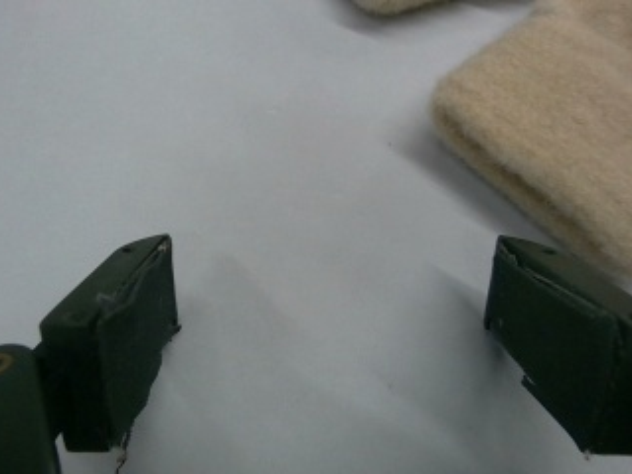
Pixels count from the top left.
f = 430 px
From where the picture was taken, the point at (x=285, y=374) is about 0.106 metres away.
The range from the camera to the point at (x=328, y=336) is 0.111 metres.
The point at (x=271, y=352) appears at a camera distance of 0.108 metres.
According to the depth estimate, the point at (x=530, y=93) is 0.124 metres from the camera.
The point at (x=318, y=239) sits 0.123 metres from the camera.
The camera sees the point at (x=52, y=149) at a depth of 0.131 metres.
